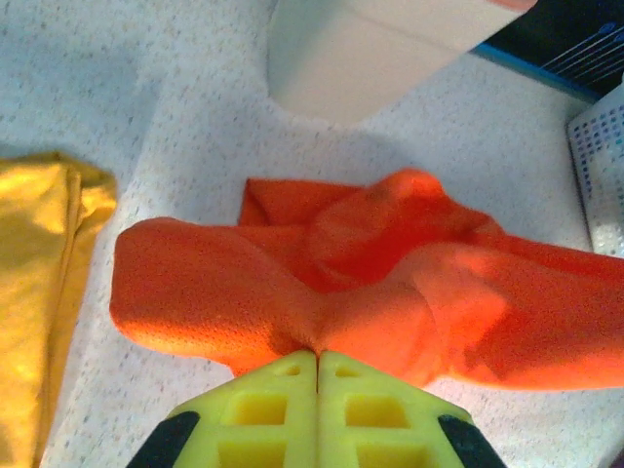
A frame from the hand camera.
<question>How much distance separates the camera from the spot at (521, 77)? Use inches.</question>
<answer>22.2 in</answer>
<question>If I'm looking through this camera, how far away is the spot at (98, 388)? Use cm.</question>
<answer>28.3 cm</answer>
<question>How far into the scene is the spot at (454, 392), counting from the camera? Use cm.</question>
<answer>42.1 cm</answer>
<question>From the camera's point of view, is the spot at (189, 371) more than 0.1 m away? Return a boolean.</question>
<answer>true</answer>
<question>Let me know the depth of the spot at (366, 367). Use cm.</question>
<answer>8.1 cm</answer>
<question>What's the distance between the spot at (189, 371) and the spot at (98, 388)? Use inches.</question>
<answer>2.6 in</answer>
